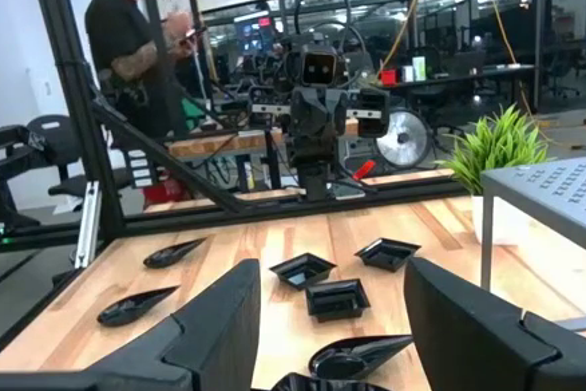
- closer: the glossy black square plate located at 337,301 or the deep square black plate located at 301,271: the glossy black square plate
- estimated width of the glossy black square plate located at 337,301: 6 cm
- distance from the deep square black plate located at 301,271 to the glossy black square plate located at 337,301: 9 cm
